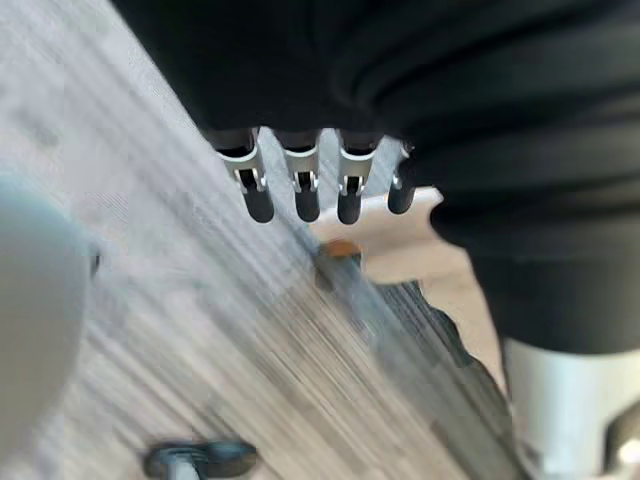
From this vantage point, how far off is the surface at column 90, row 56, in centimetres? Roughly is fine.
Answer:
52 centimetres
So which is further, the surface at column 318, row 82 or the surface at column 58, row 111?
Answer:
the surface at column 58, row 111
In this image, which is closer: the surface at column 287, row 272 or the surface at column 542, row 370?
Answer:
the surface at column 542, row 370
How far off is the surface at column 253, row 151 from whoever took this picture, in centimetres? Roughly is fine.
Answer:
12 centimetres
Distance between the surface at column 90, row 56 and the surface at column 318, row 82 please
In centimetres, please. Roughly is fine.
Answer:
68 centimetres
So how far is the surface at column 334, row 434 from the surface at column 58, row 111, in centimetres? Roughly is fine.
Answer:
77 centimetres
Work out how far the surface at column 542, row 370 is from the surface at column 253, row 151. In centimetres, please. Roughly is fine.
Answer:
12 centimetres
How far off is the surface at column 334, row 434 from whoever took this picture, in centimetres? Roughly is fine.
Answer:
63 centimetres
